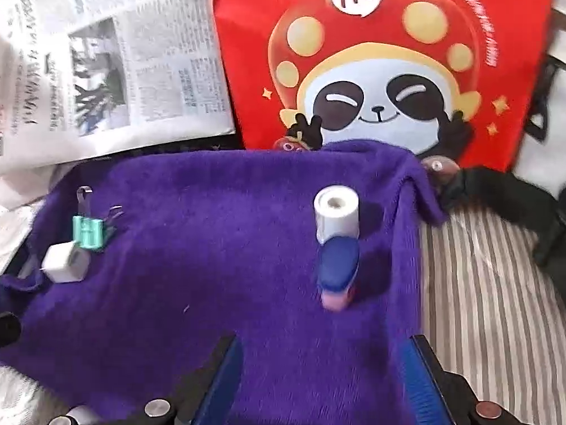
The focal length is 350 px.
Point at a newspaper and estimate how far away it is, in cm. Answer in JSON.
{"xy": [104, 59], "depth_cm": 22.2}
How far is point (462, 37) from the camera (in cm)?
17.8
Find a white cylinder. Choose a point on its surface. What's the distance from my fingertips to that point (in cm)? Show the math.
Where the fingertips would meet: pixel (325, 347), depth ≈ 12.9 cm
White cylinder: pixel (336, 204), depth ≈ 22.8 cm
Ahead = object depth − fingertip depth = 22.8 − 12.9 = 9.9 cm
Right of the fingertips ≈ 0.8 cm
Down from the fingertips ≈ -6.8 cm
Straight-line distance = √(ahead² + right² + down²) = √(9.9² + 0.8² + (-6.8)²) = 12.0 cm
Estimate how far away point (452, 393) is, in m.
0.081
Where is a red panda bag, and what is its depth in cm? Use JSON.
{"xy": [382, 5], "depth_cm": 17.5}
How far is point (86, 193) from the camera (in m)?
0.246
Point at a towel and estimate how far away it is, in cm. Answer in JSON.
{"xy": [214, 249], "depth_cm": 24.3}
